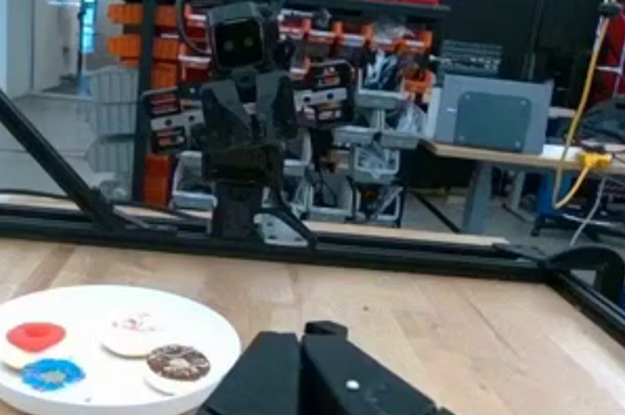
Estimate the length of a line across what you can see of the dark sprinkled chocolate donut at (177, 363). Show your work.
Actual size ≈ 4.3 cm
Edges: (147, 362), (208, 362)
Size in the image = 208 - 147 = 61 px
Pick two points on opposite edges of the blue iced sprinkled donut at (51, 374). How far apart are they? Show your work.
Actual size ≈ 3.9 cm
Edges: (22, 375), (82, 375)
Size in the image = 82 - 22 = 60 px
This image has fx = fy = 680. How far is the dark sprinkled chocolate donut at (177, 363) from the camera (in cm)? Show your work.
Distance = focal length × actual size / size in the image = 680 × 4.3 / 61 = 47.9 cm
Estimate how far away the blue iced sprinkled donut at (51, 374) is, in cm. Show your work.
Distance = focal length × actual size / size in the image = 680 × 3.9 / 60 = 44.2 cm
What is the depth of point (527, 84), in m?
2.175
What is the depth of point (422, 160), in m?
2.614
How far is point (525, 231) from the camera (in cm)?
353.7
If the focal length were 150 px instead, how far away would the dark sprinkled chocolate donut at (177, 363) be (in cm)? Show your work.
Distance = focal length × actual size / size in the image = 150 × 4.3 / 61 = 10.6 cm
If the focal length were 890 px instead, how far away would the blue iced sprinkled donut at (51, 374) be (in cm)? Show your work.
Distance = focal length × actual size / size in the image = 890 × 3.9 / 60 = 57.9 cm
